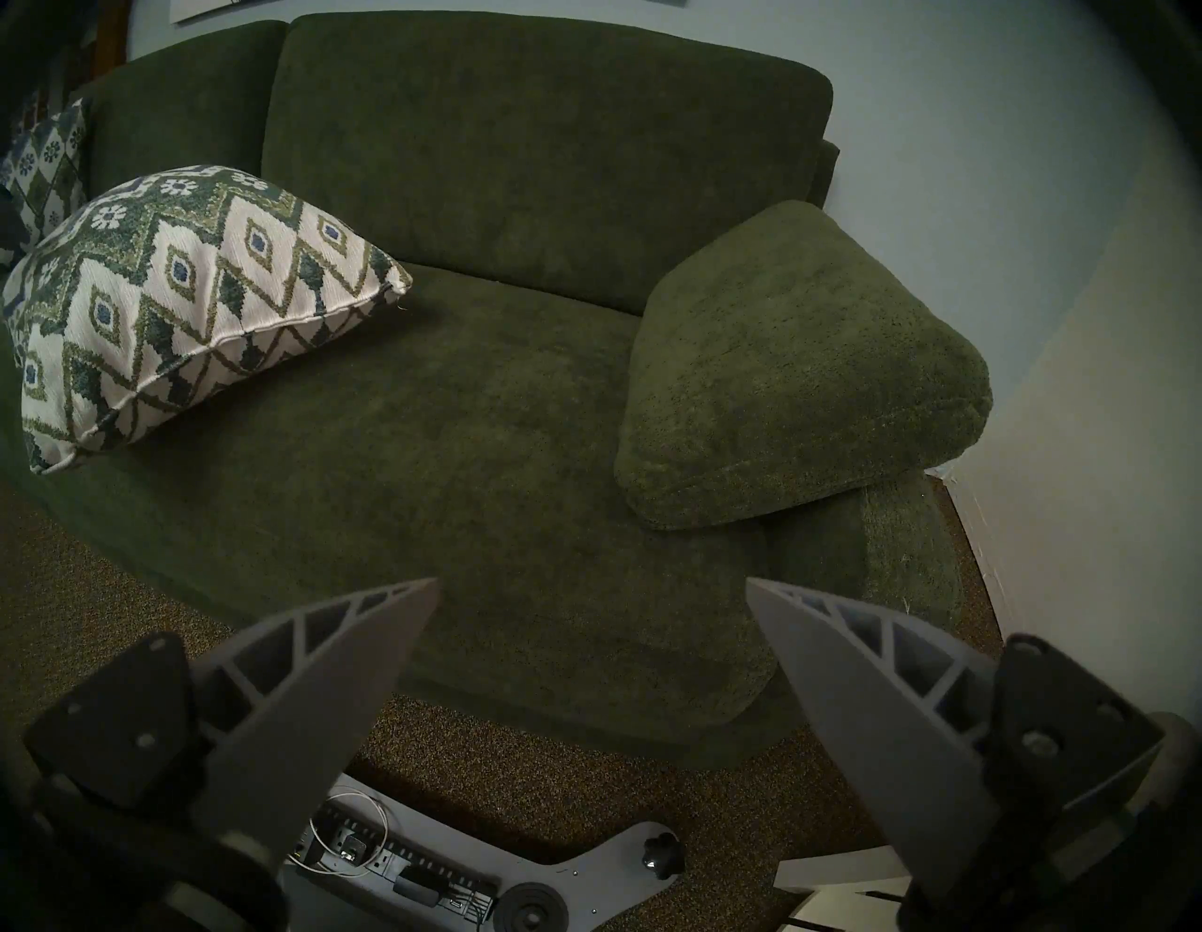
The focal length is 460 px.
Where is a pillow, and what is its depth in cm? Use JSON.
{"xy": [795, 380], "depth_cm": 31.5}
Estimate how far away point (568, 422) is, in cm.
51.2
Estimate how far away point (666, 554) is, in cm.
41.1
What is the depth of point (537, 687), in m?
0.455
